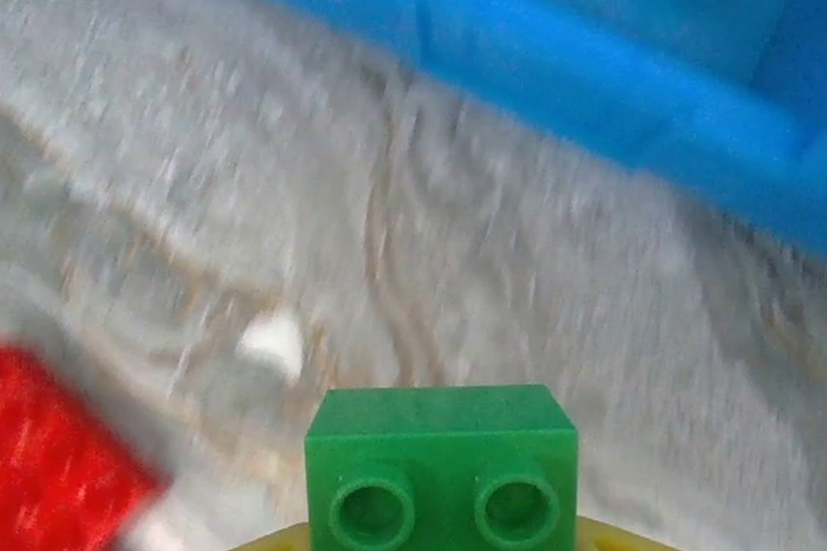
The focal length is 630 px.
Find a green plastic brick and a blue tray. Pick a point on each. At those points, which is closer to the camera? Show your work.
Green plastic brick: at (440, 485), depth ~ 7.5 cm
Blue tray: at (777, 84), depth ~ 18.6 cm
Comparison: 7.5 < 18.6
Answer: green plastic brick
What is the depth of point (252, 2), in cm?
20.9
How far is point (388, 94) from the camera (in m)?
0.21
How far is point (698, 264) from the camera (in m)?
0.20
